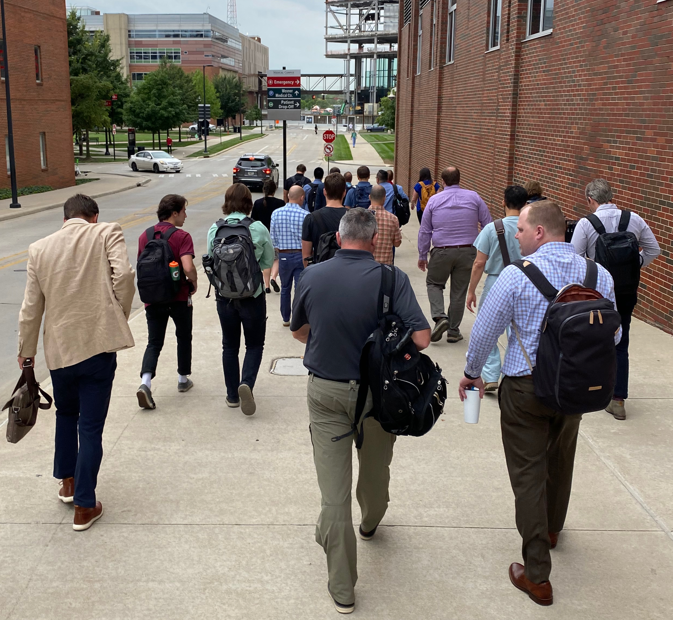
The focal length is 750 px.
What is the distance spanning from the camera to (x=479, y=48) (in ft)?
59.8

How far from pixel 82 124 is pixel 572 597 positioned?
151 ft

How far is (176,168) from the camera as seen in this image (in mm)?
47438

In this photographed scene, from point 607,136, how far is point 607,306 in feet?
26.7

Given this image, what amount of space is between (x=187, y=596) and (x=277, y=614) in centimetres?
50

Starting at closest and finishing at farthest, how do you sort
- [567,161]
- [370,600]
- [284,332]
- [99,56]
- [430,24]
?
[370,600] → [284,332] → [567,161] → [430,24] → [99,56]

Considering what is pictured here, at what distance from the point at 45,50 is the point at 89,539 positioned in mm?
33318

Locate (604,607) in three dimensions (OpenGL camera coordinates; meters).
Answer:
(1.37, -1.52, -3.82)

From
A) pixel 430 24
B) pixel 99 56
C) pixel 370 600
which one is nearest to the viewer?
pixel 370 600

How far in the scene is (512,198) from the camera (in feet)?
21.8

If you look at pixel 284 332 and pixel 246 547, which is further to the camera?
pixel 284 332

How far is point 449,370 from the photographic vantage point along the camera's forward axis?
7.89m

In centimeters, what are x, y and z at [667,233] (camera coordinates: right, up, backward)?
(407, 94, -914)

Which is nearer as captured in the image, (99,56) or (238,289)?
(238,289)

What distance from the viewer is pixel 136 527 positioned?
464 centimetres

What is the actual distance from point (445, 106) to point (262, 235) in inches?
703

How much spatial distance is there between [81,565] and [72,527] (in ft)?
1.63

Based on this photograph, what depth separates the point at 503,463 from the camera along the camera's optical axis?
5.60 metres

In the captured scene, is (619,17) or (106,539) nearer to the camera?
(106,539)

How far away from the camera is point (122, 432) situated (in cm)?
619

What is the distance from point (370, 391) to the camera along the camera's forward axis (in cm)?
378

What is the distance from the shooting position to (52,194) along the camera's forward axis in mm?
31422

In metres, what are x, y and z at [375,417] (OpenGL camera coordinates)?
(0.20, -0.54, -3.74)
